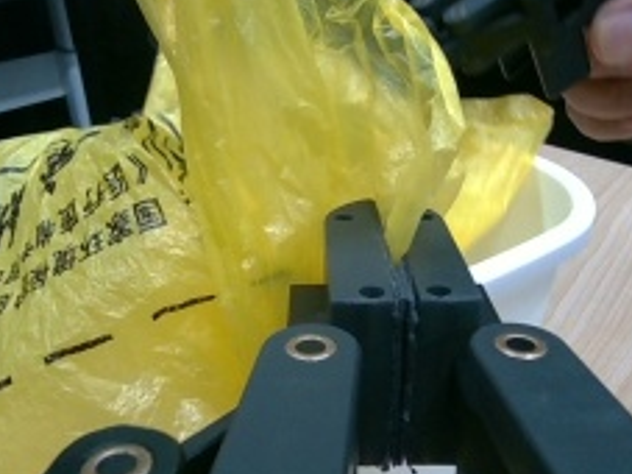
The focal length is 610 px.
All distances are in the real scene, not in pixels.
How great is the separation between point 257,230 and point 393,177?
0.090 ft

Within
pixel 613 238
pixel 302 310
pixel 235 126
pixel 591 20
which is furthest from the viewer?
pixel 613 238

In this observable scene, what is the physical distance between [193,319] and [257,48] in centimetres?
5.4

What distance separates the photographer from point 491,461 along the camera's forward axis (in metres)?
0.07

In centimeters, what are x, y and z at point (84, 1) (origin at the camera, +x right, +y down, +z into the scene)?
(-78.3, -79.9, 207.7)

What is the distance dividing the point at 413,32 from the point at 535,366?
0.07 metres

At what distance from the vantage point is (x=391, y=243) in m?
0.10

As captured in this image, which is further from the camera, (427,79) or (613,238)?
(613,238)

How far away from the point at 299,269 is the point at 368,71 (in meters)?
0.04

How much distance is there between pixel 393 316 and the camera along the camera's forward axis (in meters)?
0.08

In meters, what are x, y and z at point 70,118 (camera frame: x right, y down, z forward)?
(-0.858, -0.415, 2.146)

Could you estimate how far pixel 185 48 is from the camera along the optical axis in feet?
0.37

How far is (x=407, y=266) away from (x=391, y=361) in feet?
0.06

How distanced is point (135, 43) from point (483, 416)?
7.956 feet

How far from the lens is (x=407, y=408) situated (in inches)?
3.36

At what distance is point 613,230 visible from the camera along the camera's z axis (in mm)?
460

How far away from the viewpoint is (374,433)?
0.08 meters

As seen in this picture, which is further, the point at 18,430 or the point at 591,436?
the point at 18,430

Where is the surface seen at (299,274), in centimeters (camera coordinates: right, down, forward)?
(-0.3, 0.7, 11.4)

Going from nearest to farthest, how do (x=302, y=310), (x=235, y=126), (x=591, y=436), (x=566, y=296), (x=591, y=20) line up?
(x=591, y=436)
(x=302, y=310)
(x=235, y=126)
(x=591, y=20)
(x=566, y=296)

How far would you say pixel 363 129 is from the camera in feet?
0.38

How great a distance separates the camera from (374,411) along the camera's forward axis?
0.274ft

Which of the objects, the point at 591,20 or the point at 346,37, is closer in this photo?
the point at 346,37
